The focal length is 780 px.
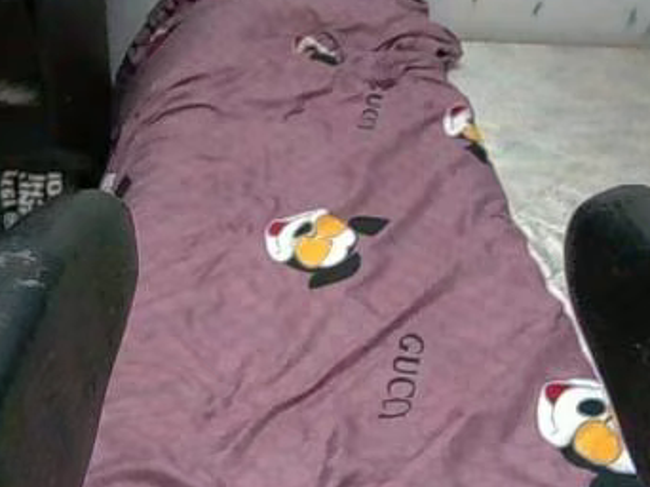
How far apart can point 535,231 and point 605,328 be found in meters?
0.807

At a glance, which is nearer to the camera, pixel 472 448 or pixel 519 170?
pixel 472 448

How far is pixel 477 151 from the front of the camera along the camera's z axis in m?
0.981

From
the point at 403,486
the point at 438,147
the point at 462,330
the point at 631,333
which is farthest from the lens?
the point at 438,147

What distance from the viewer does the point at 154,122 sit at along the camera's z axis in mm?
992

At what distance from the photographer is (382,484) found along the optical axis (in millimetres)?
553

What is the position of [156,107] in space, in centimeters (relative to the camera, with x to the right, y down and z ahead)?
(-22.4, -18.1, 101.9)

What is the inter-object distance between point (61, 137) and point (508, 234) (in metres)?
0.664

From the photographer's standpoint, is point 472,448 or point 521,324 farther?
point 521,324

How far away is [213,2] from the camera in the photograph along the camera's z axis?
121.1 cm

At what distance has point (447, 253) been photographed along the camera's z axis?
30.74 inches

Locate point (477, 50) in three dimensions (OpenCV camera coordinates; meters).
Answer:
(0.270, -0.343, 1.364)

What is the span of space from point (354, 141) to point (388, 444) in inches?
18.66

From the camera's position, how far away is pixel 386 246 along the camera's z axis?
788 millimetres

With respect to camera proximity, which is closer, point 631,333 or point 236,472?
point 631,333

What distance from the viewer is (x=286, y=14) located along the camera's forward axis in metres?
1.183

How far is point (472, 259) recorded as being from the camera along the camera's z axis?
773mm

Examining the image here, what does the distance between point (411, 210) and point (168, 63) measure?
47.1 centimetres

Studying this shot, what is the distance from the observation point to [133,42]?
130.9 cm

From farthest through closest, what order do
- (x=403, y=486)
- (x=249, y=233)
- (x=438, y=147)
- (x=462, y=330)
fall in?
(x=438, y=147) → (x=249, y=233) → (x=462, y=330) → (x=403, y=486)

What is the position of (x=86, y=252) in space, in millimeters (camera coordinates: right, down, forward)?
(-25, 1, 82)

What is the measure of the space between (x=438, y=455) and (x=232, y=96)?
60.9 centimetres

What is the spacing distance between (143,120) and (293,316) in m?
0.436
